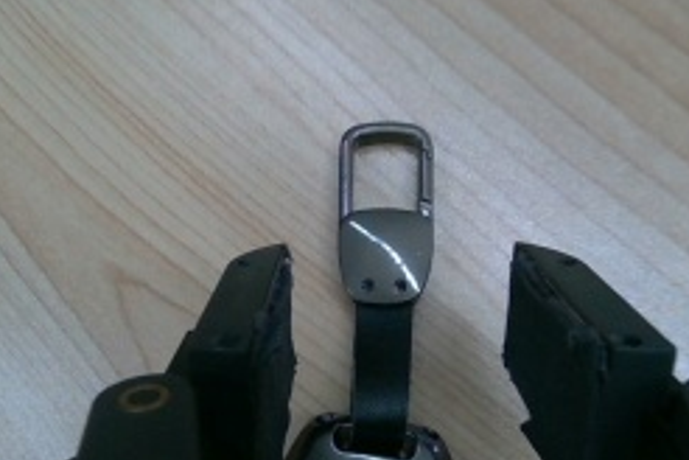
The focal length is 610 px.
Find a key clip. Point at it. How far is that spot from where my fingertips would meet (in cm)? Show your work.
Where the fingertips would meet: at (397, 293), depth ~ 11.2 cm
Key clip: at (385, 237), depth ~ 13.1 cm
Forward = object depth - fingertip depth = 13.1 - 11.2 = 1.9 cm
Right of the fingertips ~ -0.1 cm
Down from the fingertips ~ -1.1 cm
Total distance = sqrt(forward**2 + right**2 + down**2) = sqrt(1.9**2 + (-0.1)**2 + (-1.1)**2) = 2.2 cm
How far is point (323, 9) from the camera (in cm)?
15.3
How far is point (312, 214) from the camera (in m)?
0.142
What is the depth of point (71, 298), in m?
0.142
